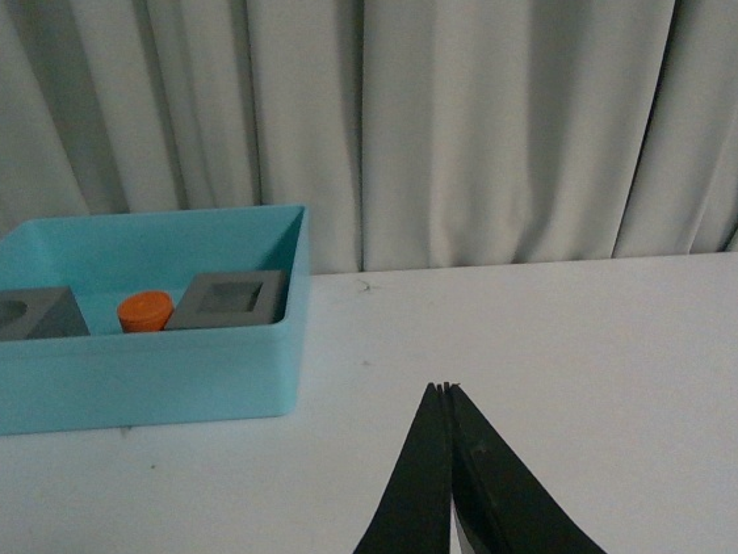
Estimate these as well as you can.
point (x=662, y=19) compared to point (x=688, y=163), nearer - point (x=662, y=19)
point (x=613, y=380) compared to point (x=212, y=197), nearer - point (x=613, y=380)
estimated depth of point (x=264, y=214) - 59.8 cm
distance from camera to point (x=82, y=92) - 55.2 cm
